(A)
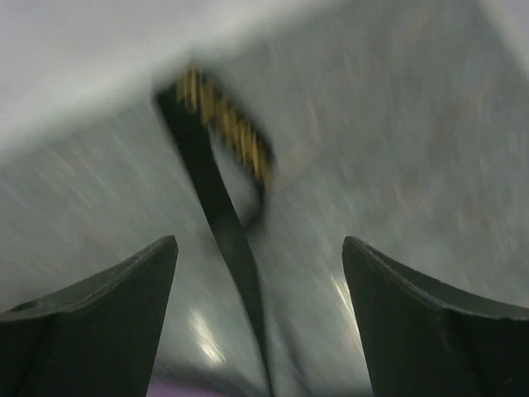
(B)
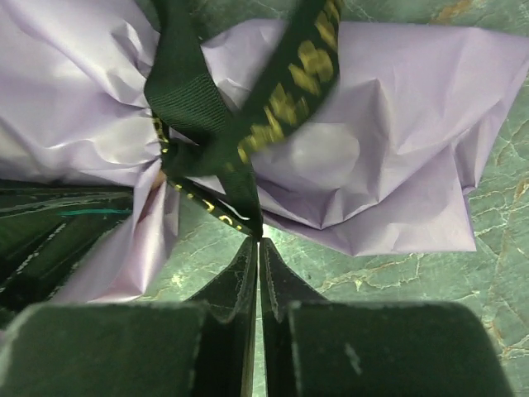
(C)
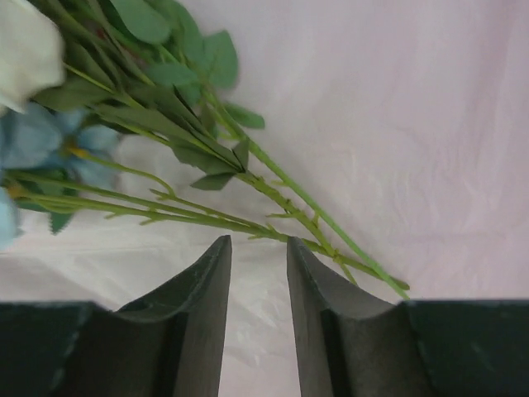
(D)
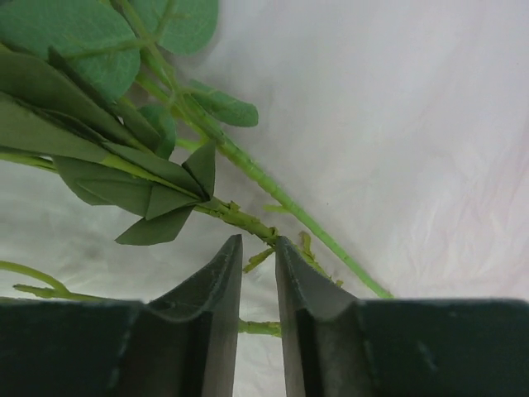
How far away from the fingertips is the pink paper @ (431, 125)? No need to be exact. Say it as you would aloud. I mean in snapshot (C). nine inches
